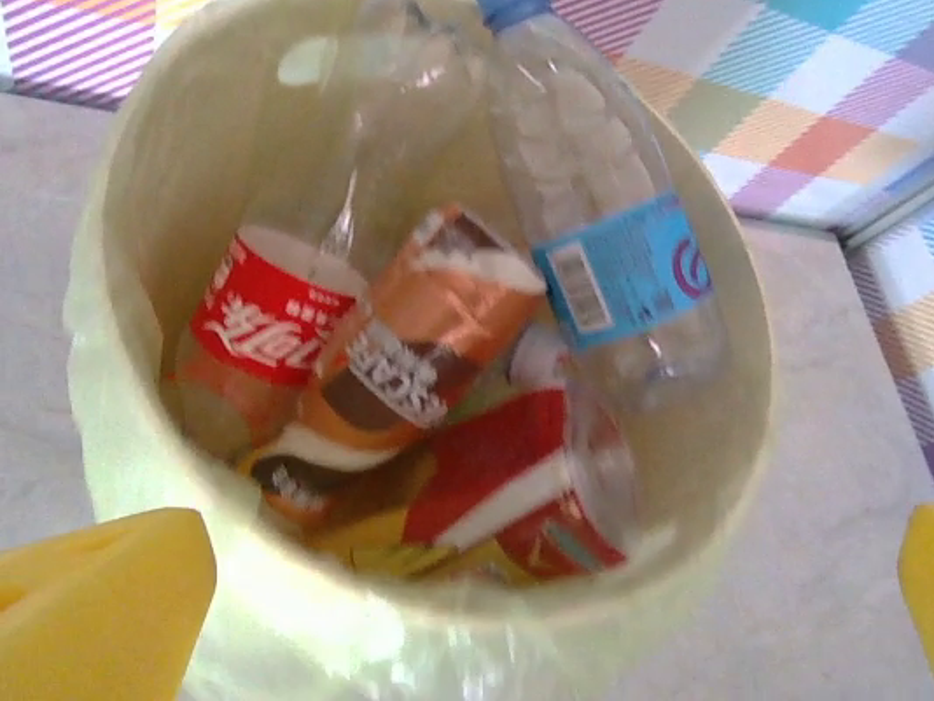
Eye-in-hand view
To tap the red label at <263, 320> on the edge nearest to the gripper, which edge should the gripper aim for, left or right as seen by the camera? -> right
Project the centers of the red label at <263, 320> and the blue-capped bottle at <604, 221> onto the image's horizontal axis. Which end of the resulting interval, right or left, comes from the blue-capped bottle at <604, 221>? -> right
